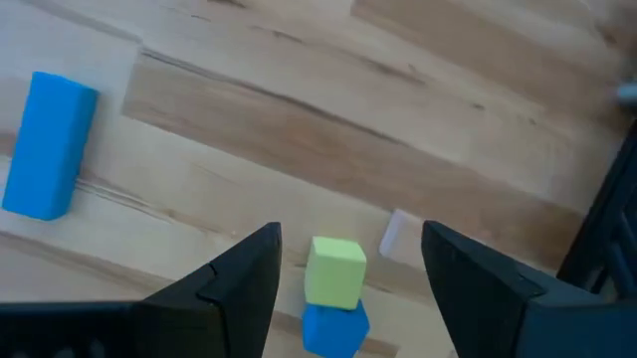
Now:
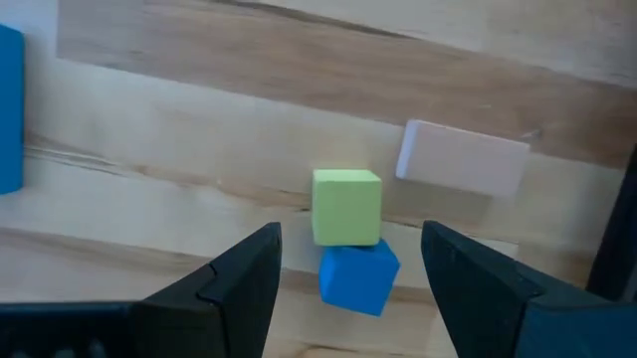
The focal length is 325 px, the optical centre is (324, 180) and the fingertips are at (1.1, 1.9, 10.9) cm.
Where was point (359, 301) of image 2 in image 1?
[333, 352]
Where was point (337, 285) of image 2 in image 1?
[318, 338]
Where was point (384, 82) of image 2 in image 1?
[380, 175]
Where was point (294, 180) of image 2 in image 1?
[295, 241]
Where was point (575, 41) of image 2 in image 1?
[533, 168]
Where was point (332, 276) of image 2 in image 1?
[315, 330]
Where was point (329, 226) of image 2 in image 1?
[319, 285]
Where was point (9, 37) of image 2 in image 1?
[85, 93]
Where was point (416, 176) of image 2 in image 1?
[396, 256]
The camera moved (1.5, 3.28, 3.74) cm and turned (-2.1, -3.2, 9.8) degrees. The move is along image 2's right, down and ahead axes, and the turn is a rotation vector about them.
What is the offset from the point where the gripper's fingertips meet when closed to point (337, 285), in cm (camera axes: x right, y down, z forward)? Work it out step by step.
In image 1: (318, 338)
Lens distortion: small
With the camera's turn undone = (318, 338) rotated by (2.1, 3.2, -9.8) degrees = (362, 321)
Disparity in y = 321 − 285 = 36 px
Pixels from centre = 321 − 180 = 141 px
Depth = (focal length × move down − pixels from centre × move ahead) / disparity = (325 × 3.28 − 141 × 3.74) / 36 = (1066 − 527.34) / 36 = 538.66 / 36 = 15.0 cm
Right of the camera = (x − centre x) × depth / focal length = (337 − 324) × 15.0 / 325 = 0.6 cm
Down from the camera = (y − centre y) × depth / focal length = (285 − 180) × 15.0 / 325 = 4.8 cm
Offset = (right, down, depth) − fingertips = (0.6, 4.8, 15.0) − (1.1, 1.9, 10.9) = (-0.5, 2.9, 4.1) cm
Between the fingers? no
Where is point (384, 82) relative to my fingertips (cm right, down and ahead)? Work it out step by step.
In image 1: (380, 175)
Lens distortion: small
With the camera's turn undone = (380, 175) rotated by (2.1, 3.2, -9.8) degrees = (396, 152)
Disparity in y = 152 − 82 = 70 px
Pixels from centre = 152 − 180 = -28 px
Depth = (focal length × move down − pixels from centre × move ahead) / disparity = (325 × 3.28 − (-28) × 3.74) / 70 = (1066 − (-104.72)) / 70 = 1170.72 / 70 = 16.7 cm
Right of the camera = (x − centre x) × depth / focal length = (384 − 324) × 16.7 / 325 = 3.1 cm
Down from the camera = (y − centre y) × depth / focal length = (82 − 180) × 16.7 / 325 = -5.0 cm
Offset = (right, down, depth) − fingertips = (3.1, -5.0, 16.7) − (1.1, 1.9, 10.9) = (2.0, -6.9, 5.8) cm
Between the fingers? no
